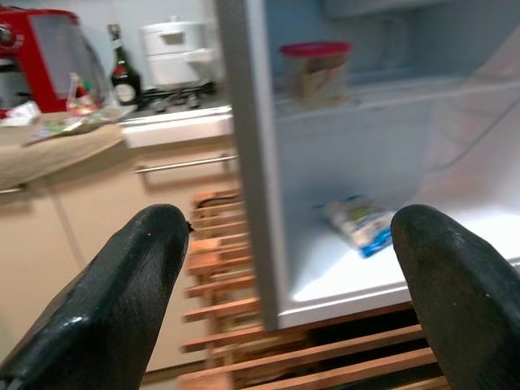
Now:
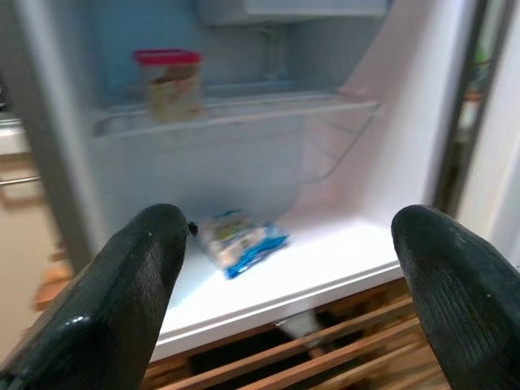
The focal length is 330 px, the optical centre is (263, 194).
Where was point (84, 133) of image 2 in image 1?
[272, 116]
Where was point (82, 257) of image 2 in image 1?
[261, 221]
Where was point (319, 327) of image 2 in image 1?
hidden
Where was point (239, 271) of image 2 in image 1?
[374, 251]
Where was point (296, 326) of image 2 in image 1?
hidden
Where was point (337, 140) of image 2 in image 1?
[469, 126]
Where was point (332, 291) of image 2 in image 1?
hidden
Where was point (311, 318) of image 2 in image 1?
hidden
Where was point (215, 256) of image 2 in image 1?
[349, 235]
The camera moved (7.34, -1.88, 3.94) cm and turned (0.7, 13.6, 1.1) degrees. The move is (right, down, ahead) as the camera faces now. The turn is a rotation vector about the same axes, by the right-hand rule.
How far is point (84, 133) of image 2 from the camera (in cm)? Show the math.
Same point in image 1: (272, 116)
Lens distortion: small
Corrected for the turn = (272, 116) rotated by (-0.7, -13.6, -1.1) degrees = (191, 119)
Disparity in x = 191 - 84 = 107 px
Pixels from centre = 191 - 263 = -72 px
Depth = (focal length × move right - pixels from centre × move ahead) / disparity = (330 × 7.34 - (-72) × 3.94) / 107 = (2422.2 - (-283.68)) / 107 = 2705.88 / 107 = 25.3 cm
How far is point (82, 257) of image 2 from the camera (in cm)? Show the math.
Same point in image 1: (261, 221)
Lens distortion: small
Corrected for the turn = (261, 221) rotated by (-0.7, -13.6, -1.1) degrees = (182, 227)
Disparity in x = 182 - 82 = 100 px
Pixels from centre = 182 - 263 = -81 px
Depth = (focal length × move right - pixels from centre × move ahead) / disparity = (330 × 7.34 - (-81) × 3.94) / 100 = (2422.2 - (-319.14)) / 100 = 2741.34 / 100 = 27.4 cm
